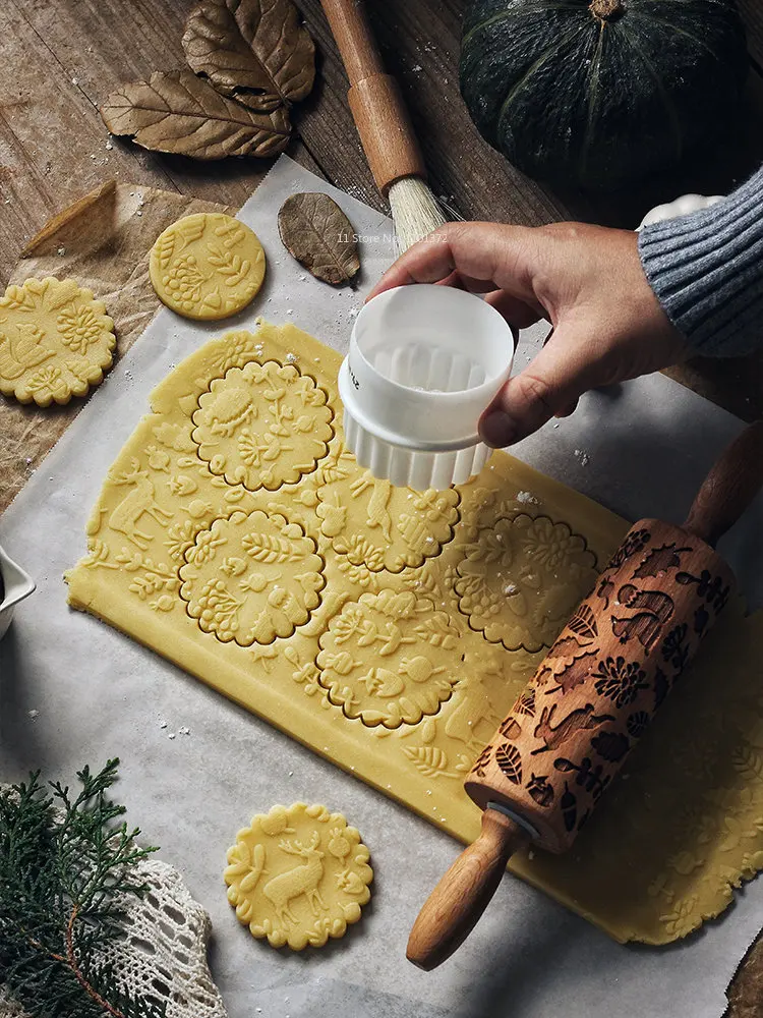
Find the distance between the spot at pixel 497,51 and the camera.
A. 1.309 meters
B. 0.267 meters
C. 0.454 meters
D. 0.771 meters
D
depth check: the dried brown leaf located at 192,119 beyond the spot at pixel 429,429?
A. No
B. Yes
B
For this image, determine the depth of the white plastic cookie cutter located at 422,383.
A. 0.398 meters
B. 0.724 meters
B
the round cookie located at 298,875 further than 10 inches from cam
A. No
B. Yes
B
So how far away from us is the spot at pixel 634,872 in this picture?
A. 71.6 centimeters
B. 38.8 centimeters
A
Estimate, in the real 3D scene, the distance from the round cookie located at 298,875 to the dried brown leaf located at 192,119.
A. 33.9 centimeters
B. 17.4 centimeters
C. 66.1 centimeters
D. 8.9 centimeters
A
